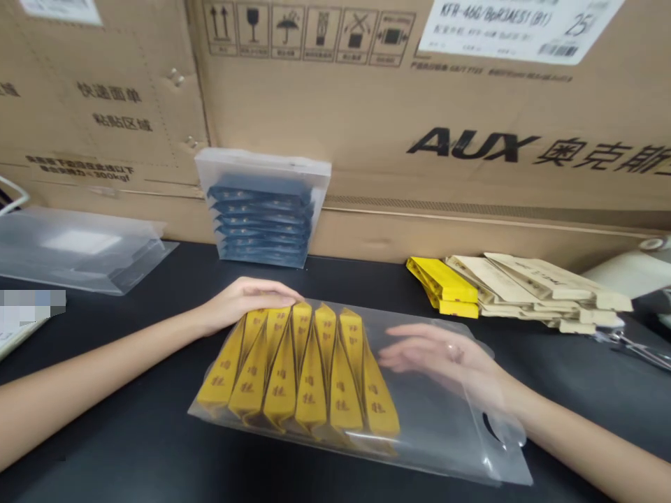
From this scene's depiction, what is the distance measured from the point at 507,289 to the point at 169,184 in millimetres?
533

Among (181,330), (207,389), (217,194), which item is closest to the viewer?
(207,389)

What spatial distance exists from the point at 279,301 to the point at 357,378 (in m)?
0.116

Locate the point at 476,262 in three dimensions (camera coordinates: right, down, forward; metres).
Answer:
(0.231, 0.024, 0.418)

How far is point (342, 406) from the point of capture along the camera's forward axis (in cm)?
17.4

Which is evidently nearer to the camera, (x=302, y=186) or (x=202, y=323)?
(x=202, y=323)

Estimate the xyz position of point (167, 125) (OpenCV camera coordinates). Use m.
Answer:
(-0.198, -0.197, 0.232)

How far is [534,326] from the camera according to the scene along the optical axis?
0.397 metres

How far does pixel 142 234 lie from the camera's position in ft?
0.978

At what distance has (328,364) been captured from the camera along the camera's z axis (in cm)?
20.1

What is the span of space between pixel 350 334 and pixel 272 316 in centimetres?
8.7

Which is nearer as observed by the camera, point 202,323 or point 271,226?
point 202,323

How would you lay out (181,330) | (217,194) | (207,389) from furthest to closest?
(217,194), (181,330), (207,389)

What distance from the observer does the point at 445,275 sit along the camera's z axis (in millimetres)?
394

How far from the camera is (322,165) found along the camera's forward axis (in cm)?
24.4

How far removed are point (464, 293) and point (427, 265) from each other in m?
0.081

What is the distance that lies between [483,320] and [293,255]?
0.336 m

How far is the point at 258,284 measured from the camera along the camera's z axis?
0.250 meters

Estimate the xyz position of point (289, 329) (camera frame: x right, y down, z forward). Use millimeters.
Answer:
(-48, 108, 223)

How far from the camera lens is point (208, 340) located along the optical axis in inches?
9.16

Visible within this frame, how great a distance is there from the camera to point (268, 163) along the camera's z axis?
230 millimetres

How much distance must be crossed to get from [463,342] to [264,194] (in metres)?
0.306
